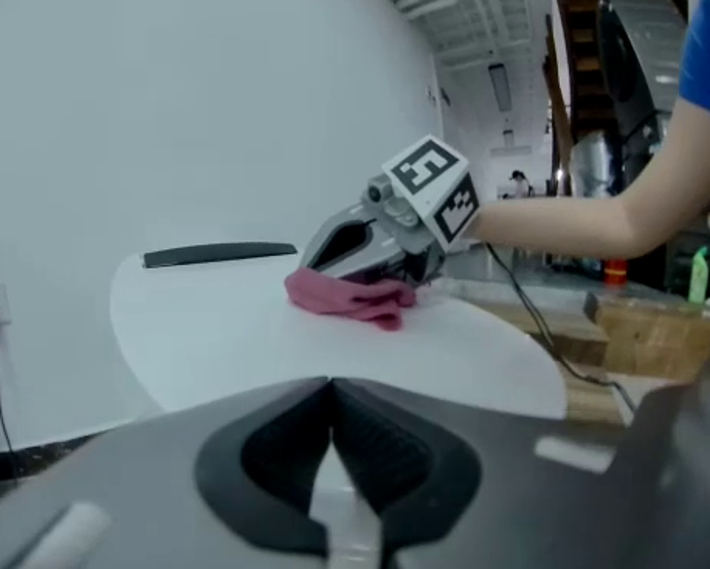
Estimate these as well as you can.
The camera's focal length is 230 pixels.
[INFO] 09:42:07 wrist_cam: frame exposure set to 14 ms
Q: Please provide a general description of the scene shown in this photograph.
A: A gripper bearing black-and-white square markers holds a pinkish-red cloth against a white, rounded surface beside a pale wall. A bare arm with a blue sleeve reaches in from the right, and the dark jaws of another gripper occupy the foreground. A cluttered indoor space with ceiling lights is visible in the background.
Q: Hey, which is nearer the camera, the surface at (250, 375) or the surface at (194, 255)?
A: surface at (250, 375)
Q: Tell me how much more distant the surface at (476, 162) is than the surface at (267, 93). Use inches. Number only.
A: 103.4
Q: Can you tell how far the point at (211, 329) is from the camera (inches)? Number only.
A: 6.5
Q: Need the farther of the surface at (320, 124) and the surface at (329, 236) from the camera.
A: surface at (320, 124)
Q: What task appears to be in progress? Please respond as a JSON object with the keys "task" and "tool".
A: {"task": "wiping a white surface", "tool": "pinkish-red cloth"}
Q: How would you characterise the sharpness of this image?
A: Somewhat soft and blurry
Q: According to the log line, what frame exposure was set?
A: 14 ms
